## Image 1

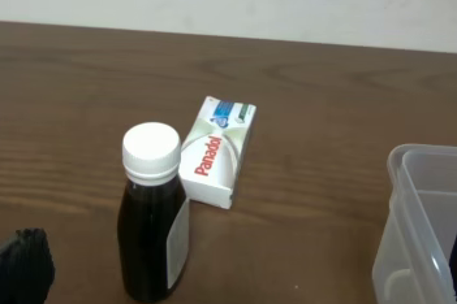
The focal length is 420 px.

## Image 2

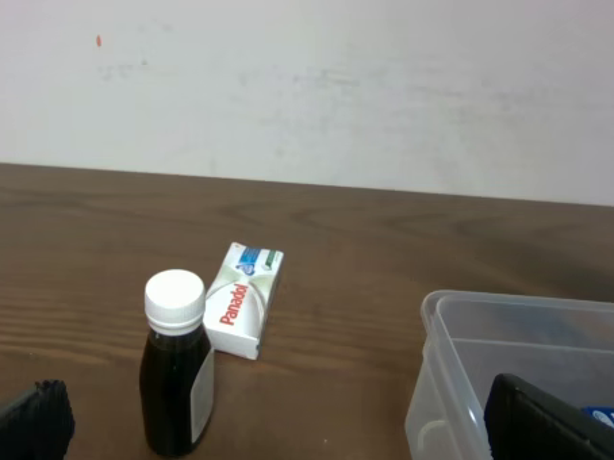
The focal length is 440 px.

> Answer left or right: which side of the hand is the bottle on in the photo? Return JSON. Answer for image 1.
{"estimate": "left"}
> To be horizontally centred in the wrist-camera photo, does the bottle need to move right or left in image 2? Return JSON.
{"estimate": "right"}
